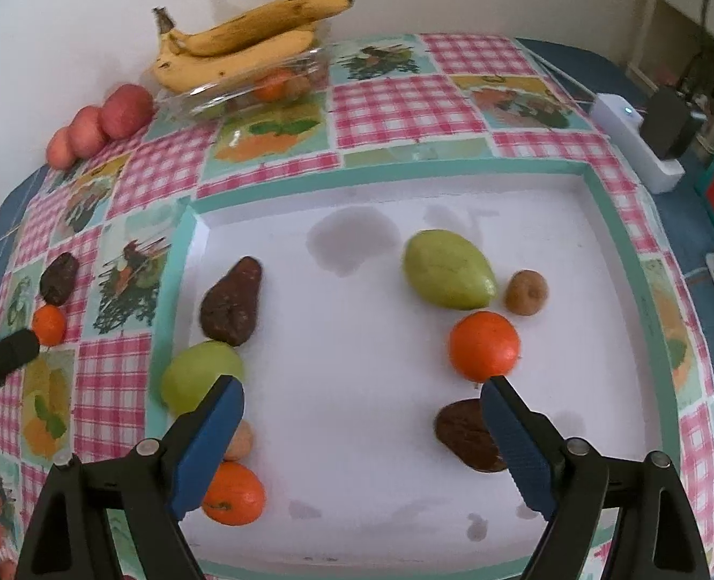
[request] Now find how far the spot at pixel (598, 128) is from the white tray at (362, 458).
[reply] 34.0 centimeters
[request] If I'm looking through this camera, how far away is the white tray at (362, 458)?
[reply] 15.4 centimeters
[request] How far apart are the spot at pixel (135, 81) and the spot at pixel (599, 438) in real space, point to point?
[reply] 65.7 centimeters
[request] How much more distant than the spot at pixel (206, 446) is the spot at pixel (574, 238)?
[reply] 11.1 centimeters
[request] Of the spot at pixel (285, 434) and the spot at pixel (245, 513), is the latter farther from the camera?
[reply] no
